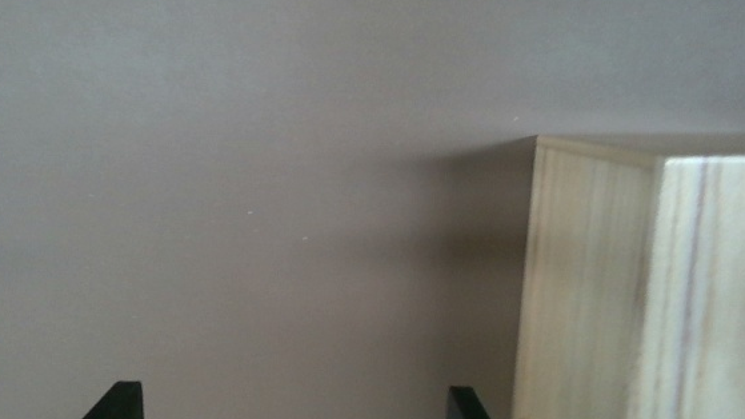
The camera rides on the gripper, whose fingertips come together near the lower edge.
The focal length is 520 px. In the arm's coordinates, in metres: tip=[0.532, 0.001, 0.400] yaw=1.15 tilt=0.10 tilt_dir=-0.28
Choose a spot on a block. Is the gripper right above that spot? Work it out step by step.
Block: at (633, 387)
Going straight down, the gripper lands at: (313, 208)
Error right in the picture ≈ 0.242 m
Error up in the picture ≈ -0.109 m
Picture right, in the arm's axes = (cos(yaw), sin(yaw)) = (cos(1.15), sin(1.15)) = (0.408, 0.913)
Picture up, in the arm's axes = (-sin(yaw), cos(yaw)) = (-0.913, 0.408)
Move = error right × picture right + error up × picture up = 0.242 × (0.408, 0.913) + (-0.109) × (-0.913, 0.408) = (0.198, 0.176) m
Goal = tip + move = (0.532, 0.001) + (0.198, 0.176) = (0.730, 0.177) m
Length of the move = √(0.198² + 0.176²) = 0.265 m
Lined up (within 0.02 m)? 0.265 ≥ 0.02, so no
